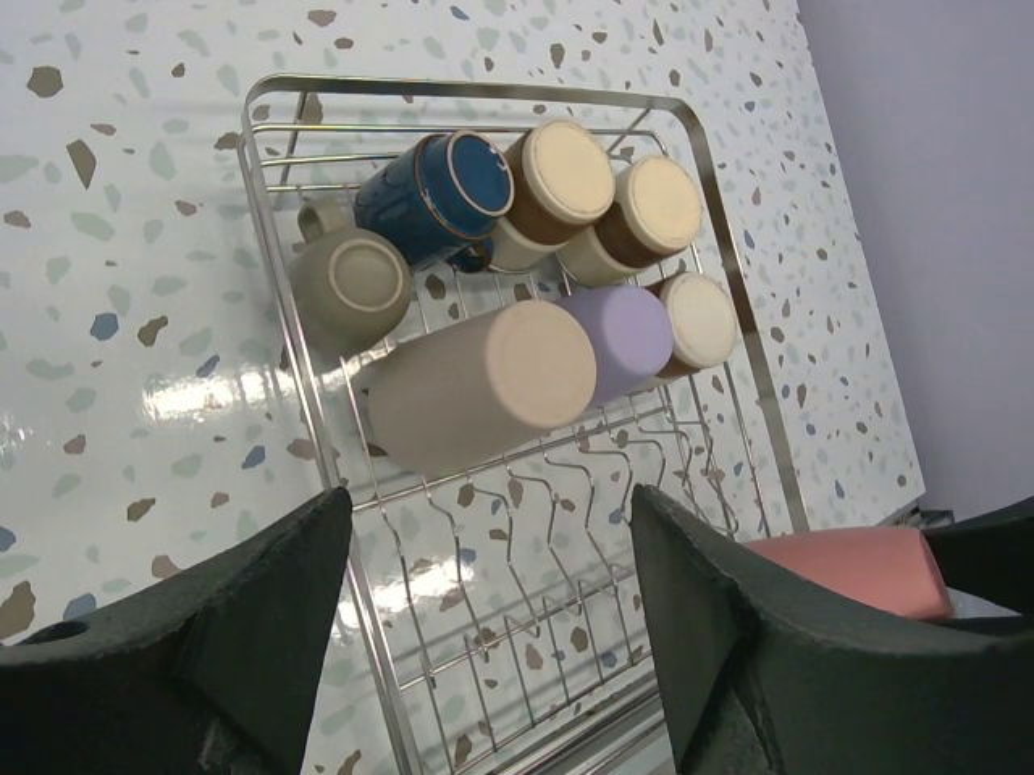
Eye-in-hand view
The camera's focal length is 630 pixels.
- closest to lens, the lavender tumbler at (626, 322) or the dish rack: the lavender tumbler
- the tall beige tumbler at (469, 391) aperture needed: 66 mm
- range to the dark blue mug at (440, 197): 334 mm
